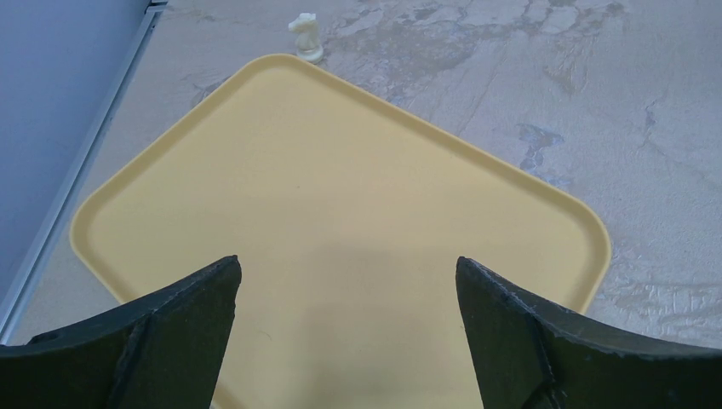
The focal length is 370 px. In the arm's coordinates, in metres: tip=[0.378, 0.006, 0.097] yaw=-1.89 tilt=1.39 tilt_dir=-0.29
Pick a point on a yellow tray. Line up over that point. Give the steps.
Yellow tray: pixel (299, 178)
Where the gripper would land: (366, 317)
Error right in the image ≈ -0.048 m
Error up in the image ≈ 0.099 m
Image right, in the arm's axes = (cos(yaw), sin(yaw)) = (cos(-1.89), sin(-1.89)) = (-0.314, -0.949)
Image up, in the arm's axes = (-sin(yaw), cos(yaw)) = (0.949, -0.314)
Move = error right × image right + error up × image up = -0.048 × (-0.314, -0.949) + 0.099 × (0.949, -0.314) = (0.109, 0.014) m
Goal = tip + move = (0.378, 0.006) + (0.109, 0.014) = (0.487, 0.020) m
Length of the move = √(0.109² + 0.014²) = 0.110 m
Lined up to begin with (within 0.02 m)? 0.110 ≥ 0.02, so no
